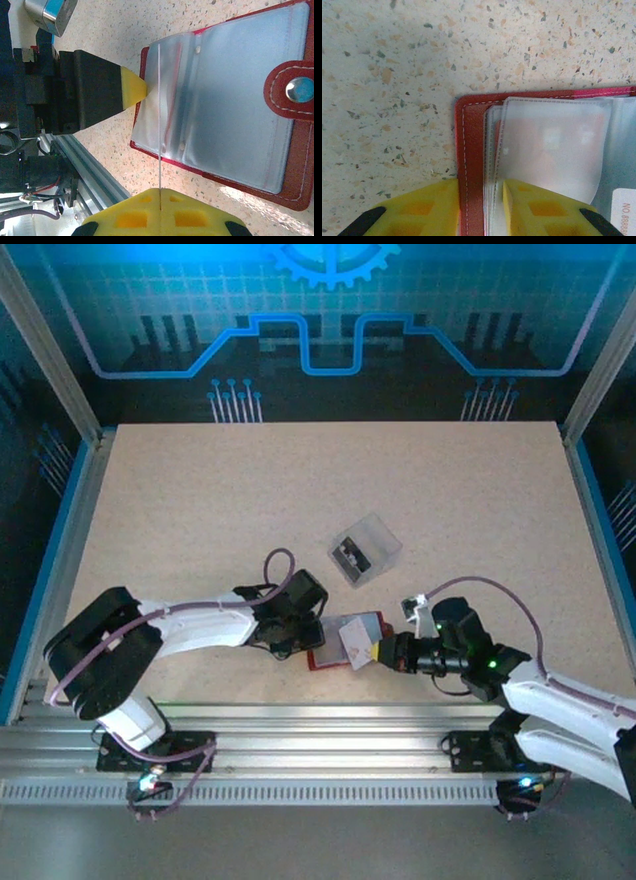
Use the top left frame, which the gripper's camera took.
1. What is the depth separation between the point at (278,91) and the point at (1,226), the farther of the two?
0.553 metres
2. Looking at this photo, what's the depth of the pocket leaf seen at (163,125)?
0.172 metres
3. How much distance separates the camera from the point at (211,134)?
0.136 metres
